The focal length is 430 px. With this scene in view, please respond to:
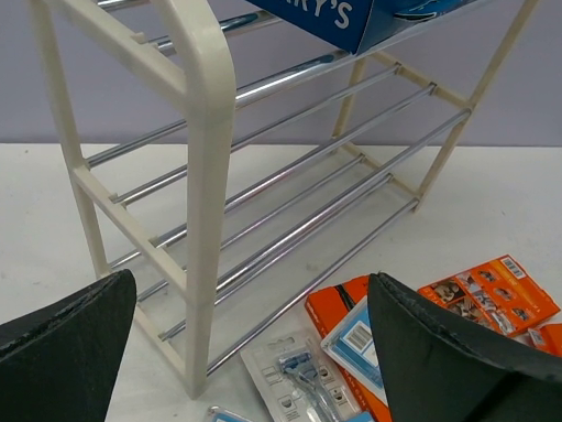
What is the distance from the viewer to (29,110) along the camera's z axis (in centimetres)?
61.7

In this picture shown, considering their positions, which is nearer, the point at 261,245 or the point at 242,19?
the point at 242,19

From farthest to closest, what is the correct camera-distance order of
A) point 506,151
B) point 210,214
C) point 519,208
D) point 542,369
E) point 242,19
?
point 506,151
point 519,208
point 242,19
point 210,214
point 542,369

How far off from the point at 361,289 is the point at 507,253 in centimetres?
27.6

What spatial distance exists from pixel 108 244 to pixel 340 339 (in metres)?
0.315

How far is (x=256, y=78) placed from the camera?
2.156 feet

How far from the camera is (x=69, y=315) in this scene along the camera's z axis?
97 millimetres

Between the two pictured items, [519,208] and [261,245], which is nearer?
[261,245]

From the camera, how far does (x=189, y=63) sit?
175 mm

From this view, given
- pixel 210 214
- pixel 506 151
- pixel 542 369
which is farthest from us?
pixel 506 151

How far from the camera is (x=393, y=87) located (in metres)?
0.723

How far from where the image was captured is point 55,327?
90 millimetres

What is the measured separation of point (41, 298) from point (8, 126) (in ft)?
0.967

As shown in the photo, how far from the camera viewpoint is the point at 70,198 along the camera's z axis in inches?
23.36

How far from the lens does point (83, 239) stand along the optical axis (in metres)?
0.551

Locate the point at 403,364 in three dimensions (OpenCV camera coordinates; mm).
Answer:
(32, 40, 112)

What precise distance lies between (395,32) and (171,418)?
15.59 inches

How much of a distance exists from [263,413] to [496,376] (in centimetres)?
42.0

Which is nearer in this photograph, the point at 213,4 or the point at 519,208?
the point at 213,4

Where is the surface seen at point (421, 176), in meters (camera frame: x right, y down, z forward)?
(0.242, -0.058, 0.757)

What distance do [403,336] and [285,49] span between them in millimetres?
584

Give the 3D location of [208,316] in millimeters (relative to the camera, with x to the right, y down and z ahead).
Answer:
(-54, 79, 318)

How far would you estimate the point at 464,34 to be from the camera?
2.194 feet
